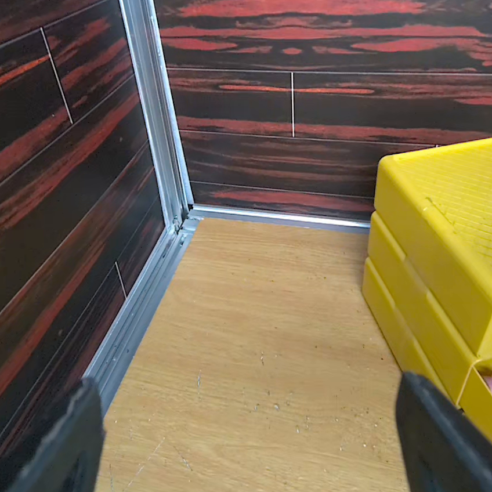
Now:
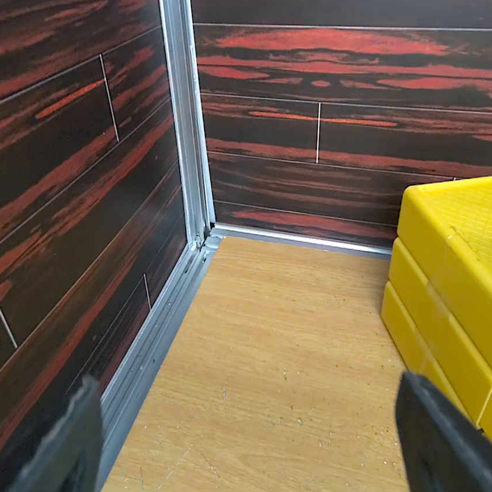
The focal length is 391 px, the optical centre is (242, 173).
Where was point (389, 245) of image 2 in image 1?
[368, 219]
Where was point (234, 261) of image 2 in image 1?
[211, 243]
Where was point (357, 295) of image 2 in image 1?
[338, 272]
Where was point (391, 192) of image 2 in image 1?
[371, 164]
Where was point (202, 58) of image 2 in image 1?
[165, 30]
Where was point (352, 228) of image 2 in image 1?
[334, 203]
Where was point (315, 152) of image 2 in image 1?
[291, 126]
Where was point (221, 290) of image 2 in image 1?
[198, 274]
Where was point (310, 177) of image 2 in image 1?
[287, 152]
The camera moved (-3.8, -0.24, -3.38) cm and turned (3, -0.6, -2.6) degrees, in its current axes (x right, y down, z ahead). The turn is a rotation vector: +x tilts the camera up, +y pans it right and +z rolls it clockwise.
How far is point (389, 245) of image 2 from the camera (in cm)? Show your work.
In image 1: (368, 219)
Lens distortion: small, but non-square pixels can throw off triangulation
Depth by eye ~ 72.2 cm
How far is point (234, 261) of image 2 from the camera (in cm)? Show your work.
In image 1: (211, 243)
Lens distortion: small, but non-square pixels can throw off triangulation
Depth by eye ~ 71.3 cm
